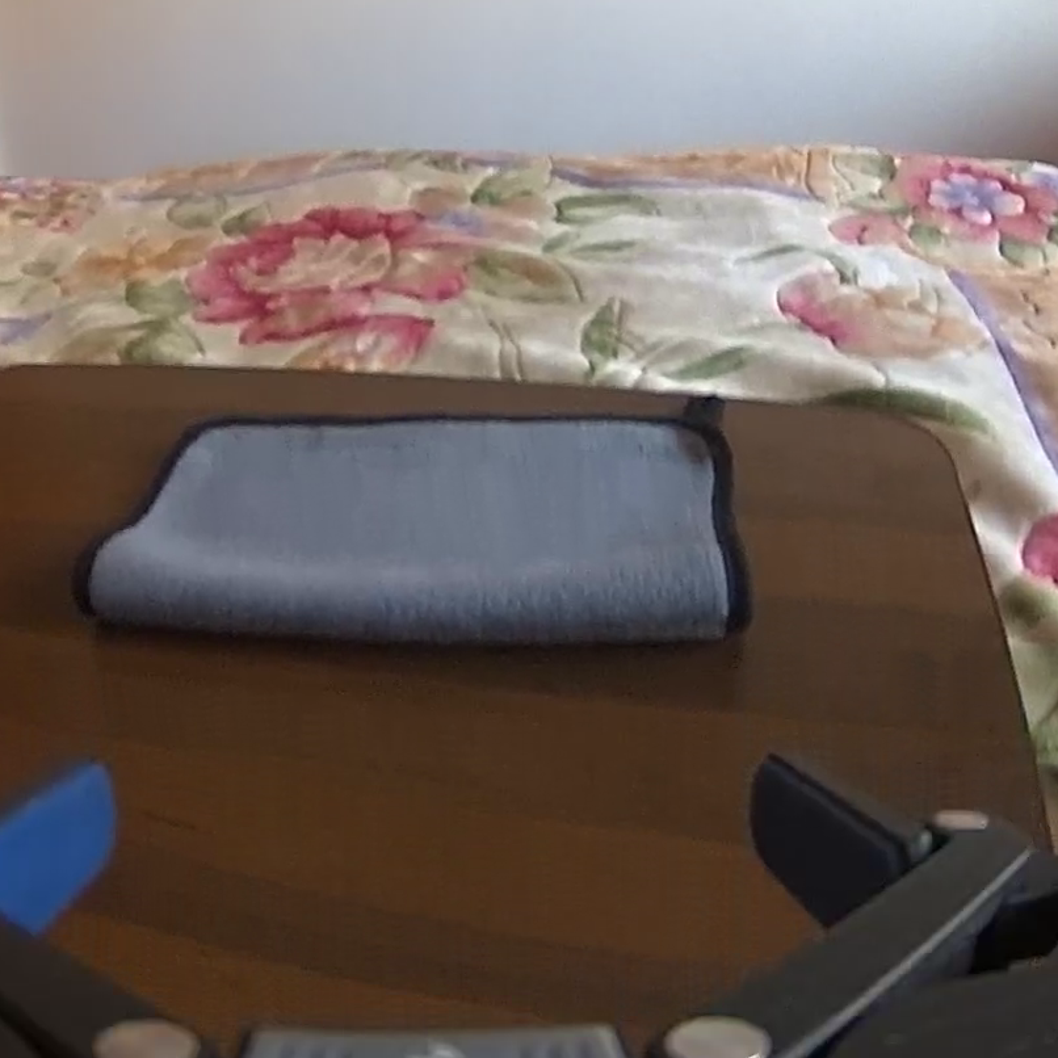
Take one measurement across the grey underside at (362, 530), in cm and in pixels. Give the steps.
Physical size ≈ 27.2 cm
Edge pixels: (124, 530), (716, 530)
Apparent size = 716 - 124 = 592 px
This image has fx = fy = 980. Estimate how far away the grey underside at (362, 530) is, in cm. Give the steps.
Distance from the camera = focal length * physical size / apparent size = 980 * 27.2 / 592 = 45.0 cm
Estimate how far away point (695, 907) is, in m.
0.291
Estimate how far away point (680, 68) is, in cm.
149.3
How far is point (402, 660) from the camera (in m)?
0.392
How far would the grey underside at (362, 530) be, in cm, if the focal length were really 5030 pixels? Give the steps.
Distance from the camera = focal length * physical size / apparent size = 5030 * 27.2 / 592 = 231.1 cm
